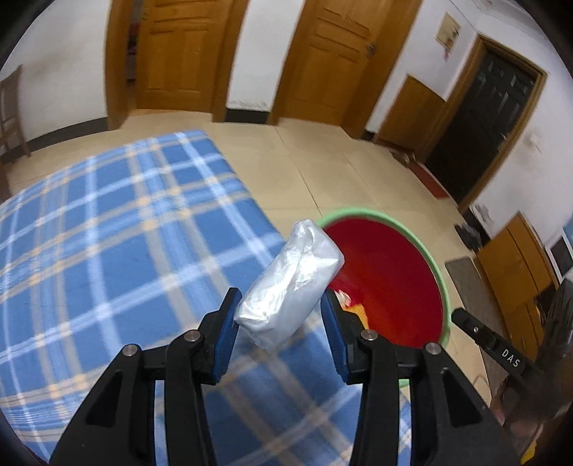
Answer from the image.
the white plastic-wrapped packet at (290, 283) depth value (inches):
4.0
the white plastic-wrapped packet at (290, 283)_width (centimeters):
3.1
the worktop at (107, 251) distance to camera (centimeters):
15.6
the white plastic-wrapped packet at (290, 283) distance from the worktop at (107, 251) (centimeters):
17.6
